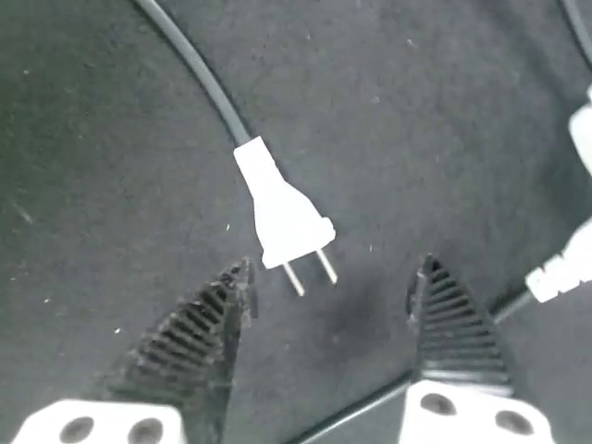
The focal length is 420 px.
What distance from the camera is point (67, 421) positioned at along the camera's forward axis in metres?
0.073

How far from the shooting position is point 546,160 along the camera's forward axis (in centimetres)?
14.3

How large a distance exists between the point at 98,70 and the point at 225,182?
0.049 metres

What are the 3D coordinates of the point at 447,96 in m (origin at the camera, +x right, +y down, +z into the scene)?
(0.049, -0.038, 0.133)

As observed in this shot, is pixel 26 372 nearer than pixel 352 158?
No

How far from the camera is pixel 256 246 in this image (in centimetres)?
14.8

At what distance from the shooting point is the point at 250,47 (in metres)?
0.124

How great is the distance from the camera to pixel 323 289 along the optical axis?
0.513ft

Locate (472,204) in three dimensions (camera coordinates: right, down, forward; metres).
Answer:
(0.063, -0.004, 0.147)

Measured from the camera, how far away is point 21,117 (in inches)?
5.01

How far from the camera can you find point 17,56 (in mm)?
121

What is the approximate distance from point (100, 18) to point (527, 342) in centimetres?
19.1

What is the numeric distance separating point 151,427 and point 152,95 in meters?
0.093

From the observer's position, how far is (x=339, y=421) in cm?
18.0

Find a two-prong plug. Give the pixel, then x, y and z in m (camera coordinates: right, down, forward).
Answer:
[282,216], at (-0.003, 0.000, 0.141)

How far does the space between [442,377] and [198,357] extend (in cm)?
5.1

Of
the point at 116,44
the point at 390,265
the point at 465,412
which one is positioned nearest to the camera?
the point at 465,412

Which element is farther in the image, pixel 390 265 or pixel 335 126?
pixel 390 265
